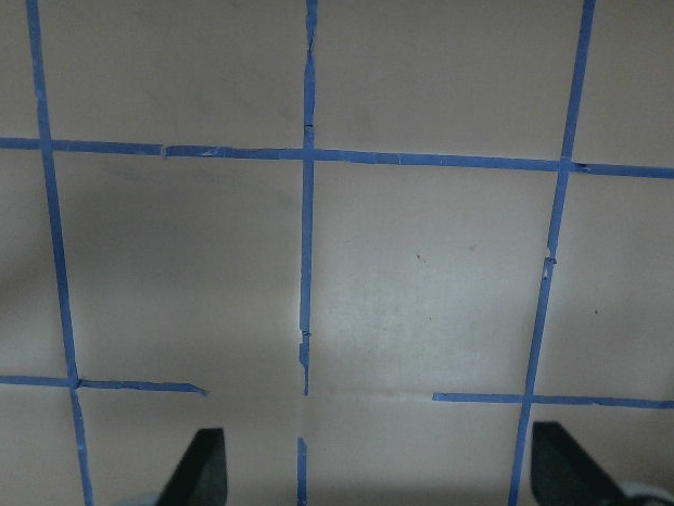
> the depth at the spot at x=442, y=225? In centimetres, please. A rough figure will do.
48 cm
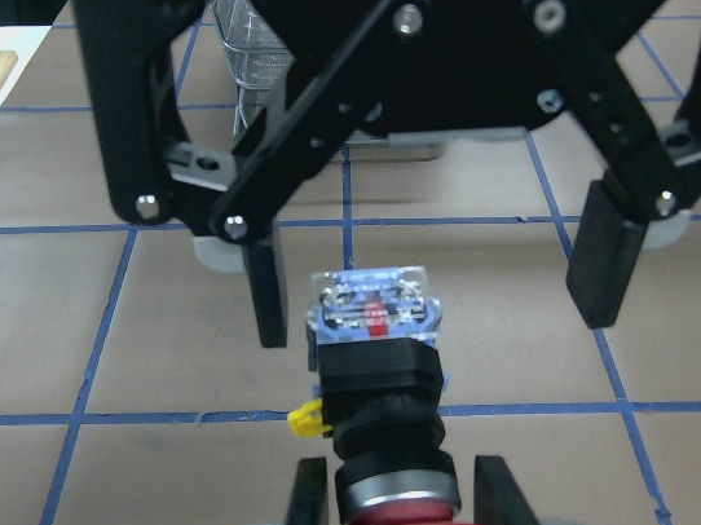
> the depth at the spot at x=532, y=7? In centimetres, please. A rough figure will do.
11 cm
